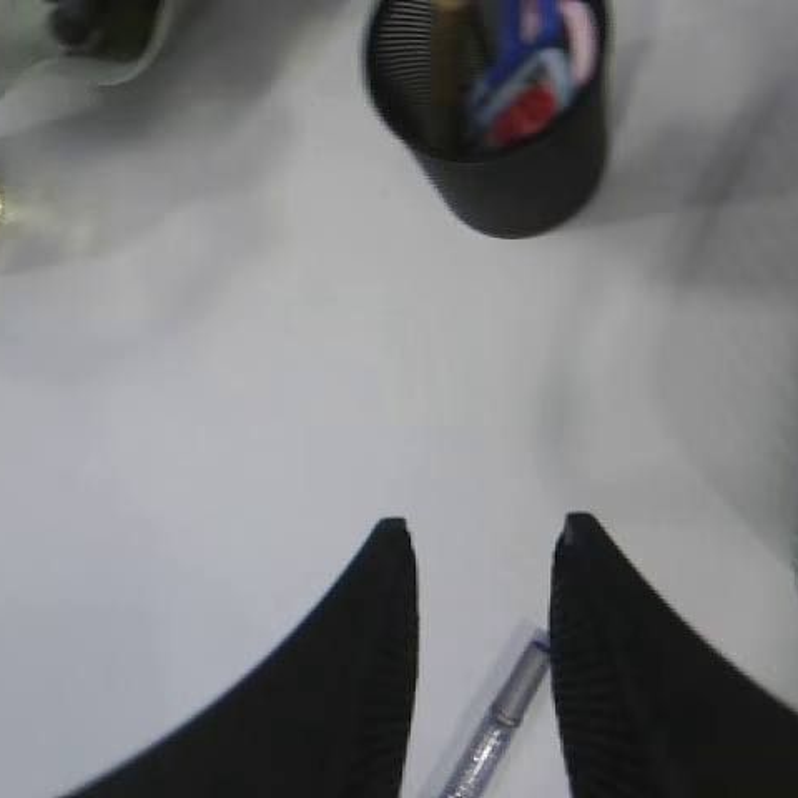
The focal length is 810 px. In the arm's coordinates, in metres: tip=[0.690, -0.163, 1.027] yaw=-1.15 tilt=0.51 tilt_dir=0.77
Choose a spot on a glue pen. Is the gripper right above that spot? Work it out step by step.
Glue pen: at (504, 729)
Where the gripper would land: (568, 452)
Gap right in the image: about -0.026 m
Gap up in the image: about -0.111 m
Image right, in the arm's axes = (cos(yaw), sin(yaw)) = (cos(-1.15), sin(-1.15)) = (0.408, -0.913)
Image up, in the arm's axes = (-sin(yaw), cos(yaw)) = (0.913, 0.408)
Move = gap right * image right + gap up * image up = -0.026 * (0.408, -0.913) + (-0.111) * (0.913, 0.408) = (-0.112, -0.022) m
New position = tip + move = (0.690, -0.163) + (-0.112, -0.022) = (0.578, -0.185) m
Length of the move = sqrt((-0.112)^2 + (-0.022)^2) = 0.114 m
Lined up (within 0.02 m)? 0.114 >= 0.02, so no
